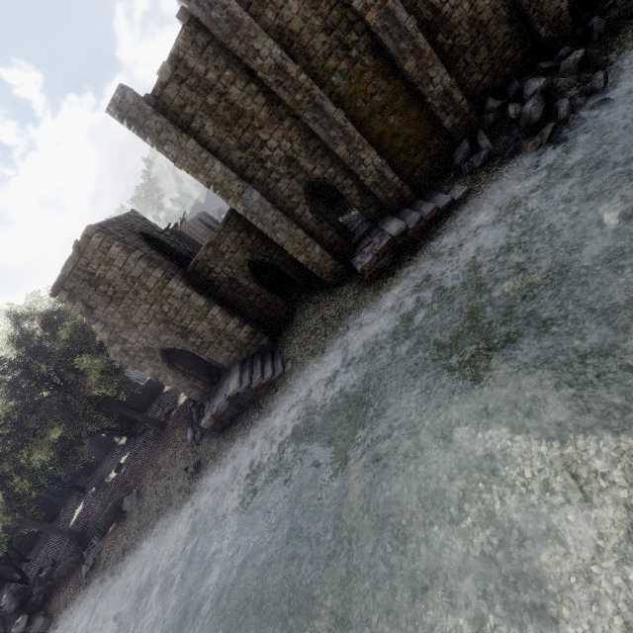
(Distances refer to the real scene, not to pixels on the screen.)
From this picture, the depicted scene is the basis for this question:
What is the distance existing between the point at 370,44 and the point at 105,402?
2509 cm

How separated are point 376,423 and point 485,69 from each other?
1620cm

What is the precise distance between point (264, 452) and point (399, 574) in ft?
27.0

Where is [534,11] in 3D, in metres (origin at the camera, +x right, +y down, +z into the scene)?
(9.12, -12.76, 13.23)

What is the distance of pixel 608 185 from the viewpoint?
9938 millimetres

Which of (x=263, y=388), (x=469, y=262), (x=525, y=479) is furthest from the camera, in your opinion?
(x=263, y=388)

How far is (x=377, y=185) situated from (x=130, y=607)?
2377cm

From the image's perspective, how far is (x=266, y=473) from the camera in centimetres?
1405

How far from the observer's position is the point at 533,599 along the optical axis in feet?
19.6

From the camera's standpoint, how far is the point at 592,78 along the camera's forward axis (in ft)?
40.0

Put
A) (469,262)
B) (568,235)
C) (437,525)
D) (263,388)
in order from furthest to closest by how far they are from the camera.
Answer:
(263,388) → (469,262) → (568,235) → (437,525)

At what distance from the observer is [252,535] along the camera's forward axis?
12.6m

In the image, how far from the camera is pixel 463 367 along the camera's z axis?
10.0 meters

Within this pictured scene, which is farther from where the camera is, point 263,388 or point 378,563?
point 263,388

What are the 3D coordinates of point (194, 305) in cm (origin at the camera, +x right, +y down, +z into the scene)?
(-655, -61, 1697)

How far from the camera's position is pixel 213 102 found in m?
13.4

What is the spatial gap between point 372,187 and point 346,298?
18.3ft

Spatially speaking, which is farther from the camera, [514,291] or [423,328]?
[423,328]

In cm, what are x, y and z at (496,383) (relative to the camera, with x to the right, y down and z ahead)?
(509, 189, 898)

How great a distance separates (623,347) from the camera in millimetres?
7273

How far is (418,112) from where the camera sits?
14594 millimetres

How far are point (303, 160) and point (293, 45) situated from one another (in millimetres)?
4224

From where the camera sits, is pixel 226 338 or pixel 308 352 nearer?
pixel 308 352
